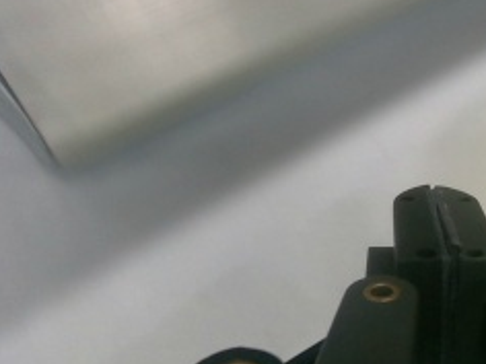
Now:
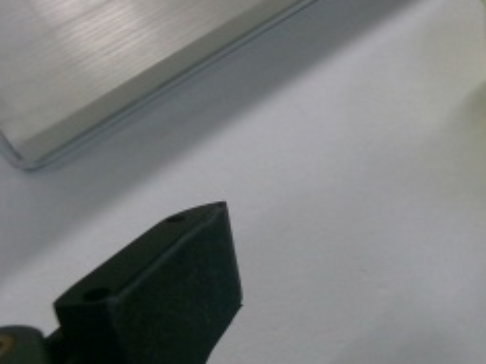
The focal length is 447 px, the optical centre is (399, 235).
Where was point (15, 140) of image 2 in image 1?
[50, 136]
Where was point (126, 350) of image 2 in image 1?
on the gripper
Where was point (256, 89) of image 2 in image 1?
[332, 115]
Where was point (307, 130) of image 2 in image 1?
[391, 179]
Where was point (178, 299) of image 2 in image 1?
on the gripper
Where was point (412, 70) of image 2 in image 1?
out of view
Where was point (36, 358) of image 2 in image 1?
on the gripper
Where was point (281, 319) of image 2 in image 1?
out of view
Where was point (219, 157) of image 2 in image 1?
[290, 195]
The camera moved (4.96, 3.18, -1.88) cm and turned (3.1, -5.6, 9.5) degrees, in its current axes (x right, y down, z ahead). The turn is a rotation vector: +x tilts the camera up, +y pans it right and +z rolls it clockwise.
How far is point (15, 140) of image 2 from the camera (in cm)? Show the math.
In image 1: (50, 136)
Lens distortion: small
Corrected for the turn = (50, 136) rotated by (-3.1, 5.6, -9.5) degrees = (109, 218)
Parallax in x = 109 - 15 = 94 px
Pixels from centre = 109 - 399 = -290 px
Depth = (focal length · move right - pixels from centre · move ahead) / parallax = (447 · 4.96 - (-290) · (-1.88)) / 94 = (2217.12 - 545.2) / 94 = 1671.92 / 94 = 17.8 cm
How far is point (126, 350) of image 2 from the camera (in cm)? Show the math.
In image 1: it moves with the camera, so can't triangulate
Depth by eye ≈ 6.4 cm
